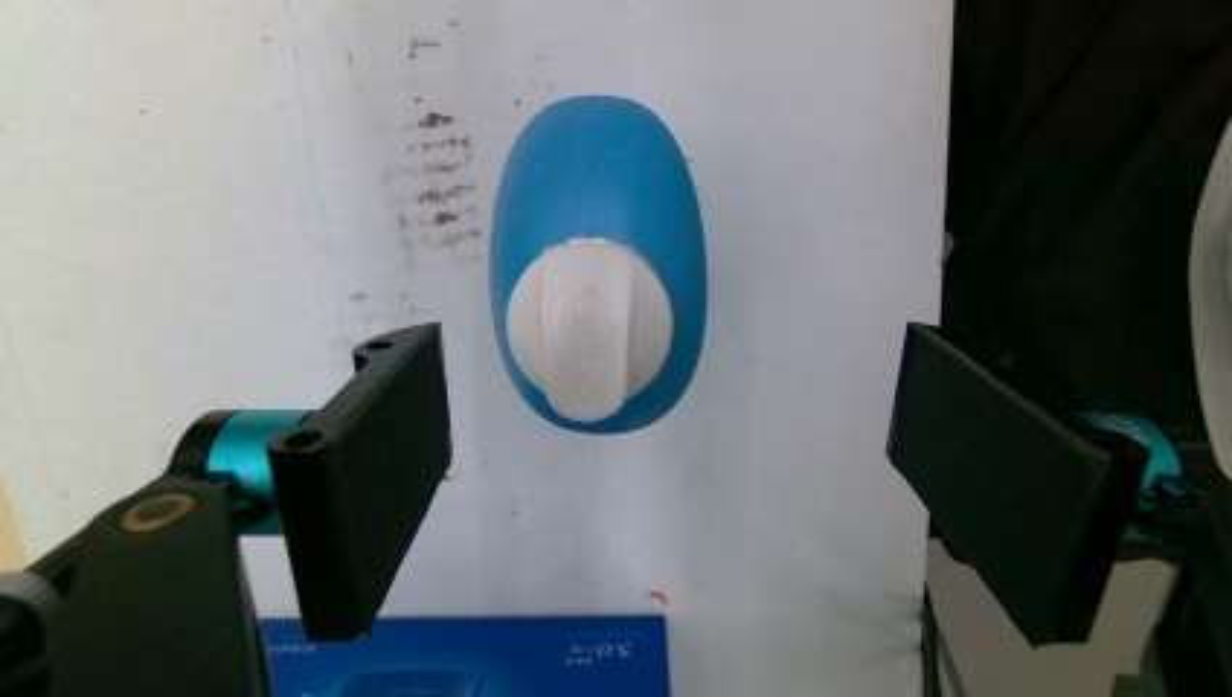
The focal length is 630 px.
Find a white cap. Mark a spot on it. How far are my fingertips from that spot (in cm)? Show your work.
Where the fingertips would meet: at (670, 390), depth ≈ 11.4 cm
White cap: at (588, 332), depth ≈ 11.5 cm
Ahead = object depth - fingertip depth = 11.5 - 11.4 = 0.1 cm
Right of the fingertips ≈ -1.5 cm
Down from the fingertips ≈ -1.0 cm
Total distance = √(ahead² + right² + down²) = √(0.1² + (-1.5)² + (-1.0)²) = 1.8 cm
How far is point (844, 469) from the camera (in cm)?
33.1
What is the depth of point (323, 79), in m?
0.29
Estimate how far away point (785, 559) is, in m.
0.34
